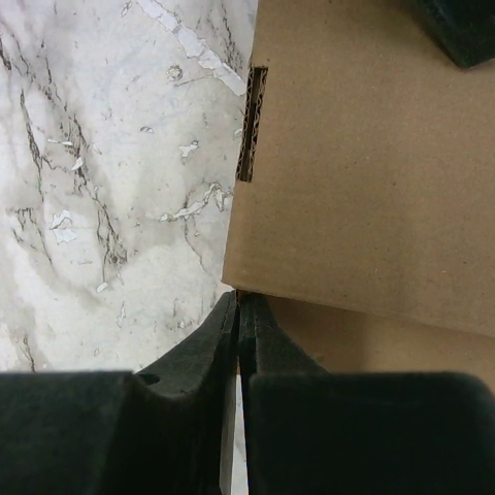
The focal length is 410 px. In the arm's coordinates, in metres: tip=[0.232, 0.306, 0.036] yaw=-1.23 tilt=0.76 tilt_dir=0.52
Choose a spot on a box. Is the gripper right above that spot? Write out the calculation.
Box: pixel (414, 186)
Going straight down, the gripper lands at: (252, 286)
Offset right in the picture ~ 0.051 m
Offset up in the picture ~ 0.040 m
Picture right, in the arm's axes = (cos(yaw), sin(yaw)) = (cos(-1.23), sin(-1.23)) = (0.334, -0.942)
Picture up, in the arm's axes = (-sin(yaw), cos(yaw)) = (0.942, 0.334)
Move = offset right * picture right + offset up * picture up = 0.051 * (0.334, -0.942) + 0.040 * (0.942, 0.334) = (0.055, -0.035) m
Goal = tip + move = (0.232, 0.306) + (0.055, -0.035) = (0.287, 0.271) m
Length of the move = sqrt(0.055**2 + (-0.035)**2) = 0.065 m
Lined up (within 0.02 m)? 0.065 >= 0.02, so no
